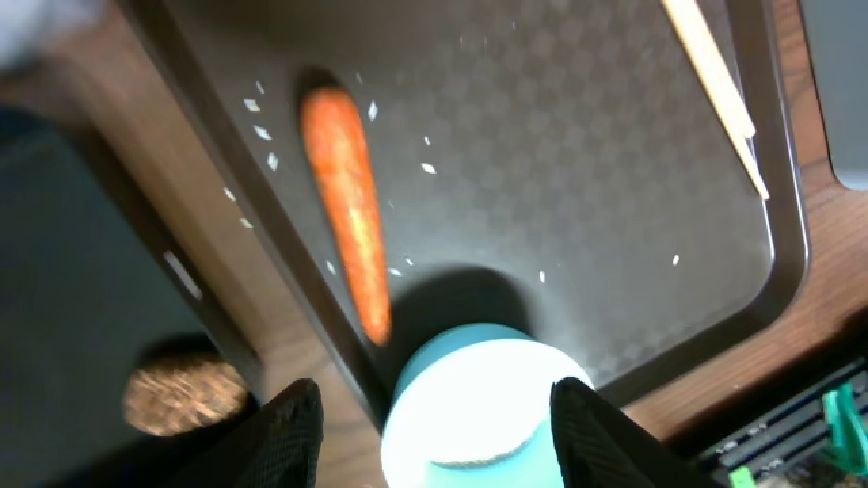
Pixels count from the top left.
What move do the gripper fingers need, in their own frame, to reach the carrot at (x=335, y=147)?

left 4.7 cm, up 2.2 cm, forward 13.3 cm

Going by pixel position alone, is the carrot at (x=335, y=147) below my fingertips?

no

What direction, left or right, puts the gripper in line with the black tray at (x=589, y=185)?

right

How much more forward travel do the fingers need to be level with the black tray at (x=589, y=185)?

approximately 17.8 cm

